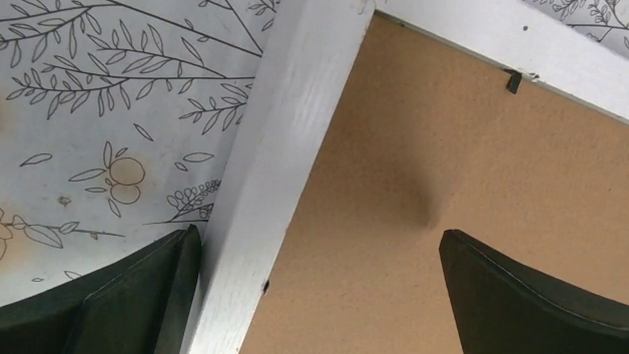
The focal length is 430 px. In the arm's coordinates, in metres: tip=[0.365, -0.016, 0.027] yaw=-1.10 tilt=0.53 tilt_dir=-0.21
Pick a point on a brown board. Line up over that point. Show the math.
Brown board: at (520, 169)
Where the gripper would land: (315, 225)
Gap right in the image ≈ 0.086 m
Gap up in the image ≈ 0.010 m
Image right, in the arm's axes = (cos(yaw), sin(yaw)) = (cos(-1.10), sin(-1.10)) = (0.454, -0.891)
Image up, in the arm's axes = (-sin(yaw), cos(yaw)) = (0.891, 0.454)
Move = gap right * image right + gap up * image up = 0.086 * (0.454, -0.891) + 0.010 * (0.891, 0.454) = (0.048, -0.072) m
Goal = tip + move = (0.365, -0.016) + (0.048, -0.072) = (0.413, -0.088) m
Length of the move = sqrt(0.048^2 + (-0.072)^2) = 0.087 m
Lined up before moving (within 0.02 m)? 0.087 >= 0.02, so no
